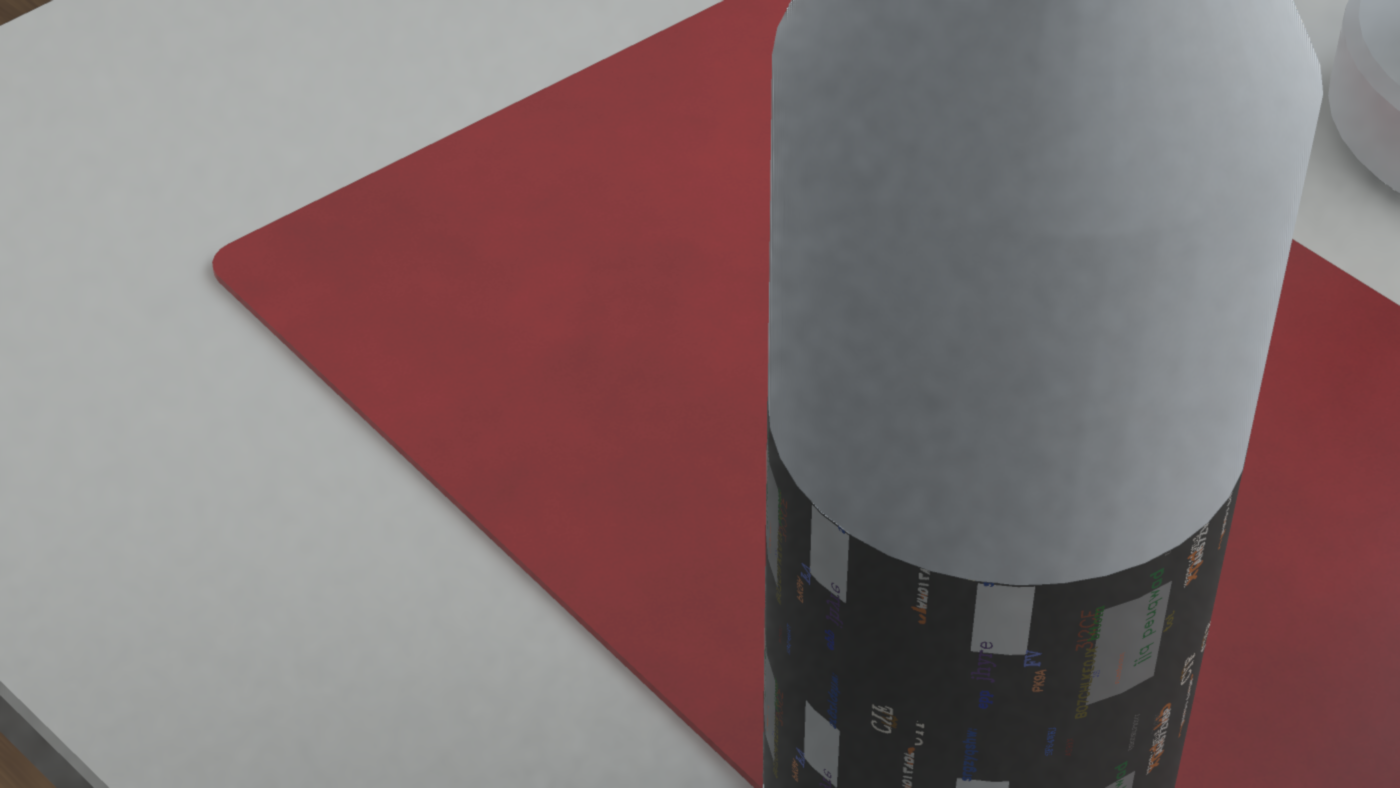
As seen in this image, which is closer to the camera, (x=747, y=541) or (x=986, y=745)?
(x=986, y=745)

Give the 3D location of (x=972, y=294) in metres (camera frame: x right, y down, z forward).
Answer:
(0.042, -0.015, 0.355)

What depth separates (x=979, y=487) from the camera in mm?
383

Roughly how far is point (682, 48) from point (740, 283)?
0.121 m

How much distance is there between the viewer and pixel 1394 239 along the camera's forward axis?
2.316 feet

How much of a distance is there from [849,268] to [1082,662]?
3.68 inches

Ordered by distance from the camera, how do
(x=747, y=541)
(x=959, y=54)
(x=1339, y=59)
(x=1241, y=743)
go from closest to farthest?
1. (x=959, y=54)
2. (x=1241, y=743)
3. (x=747, y=541)
4. (x=1339, y=59)

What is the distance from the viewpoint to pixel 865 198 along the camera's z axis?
355 millimetres

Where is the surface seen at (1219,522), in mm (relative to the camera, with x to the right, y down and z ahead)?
(92, 23, 414)

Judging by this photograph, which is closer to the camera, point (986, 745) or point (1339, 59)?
point (986, 745)

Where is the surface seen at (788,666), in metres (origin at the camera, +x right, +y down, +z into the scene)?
(0.017, 0.053, 0.452)

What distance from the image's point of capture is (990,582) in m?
0.398

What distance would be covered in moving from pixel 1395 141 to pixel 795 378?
14.67 inches

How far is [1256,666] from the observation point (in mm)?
583

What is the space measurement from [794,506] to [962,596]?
37 mm

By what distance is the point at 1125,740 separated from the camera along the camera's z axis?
0.438 metres

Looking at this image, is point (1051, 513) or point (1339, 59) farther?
point (1339, 59)

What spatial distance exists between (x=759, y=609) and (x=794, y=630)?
15.7cm

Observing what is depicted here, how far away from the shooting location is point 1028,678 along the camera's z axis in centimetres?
41.5

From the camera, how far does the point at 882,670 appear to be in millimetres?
424

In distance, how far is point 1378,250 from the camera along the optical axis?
0.702 m

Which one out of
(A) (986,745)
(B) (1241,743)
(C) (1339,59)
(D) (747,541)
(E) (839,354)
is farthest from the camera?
(C) (1339,59)

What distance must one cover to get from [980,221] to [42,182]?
463 mm
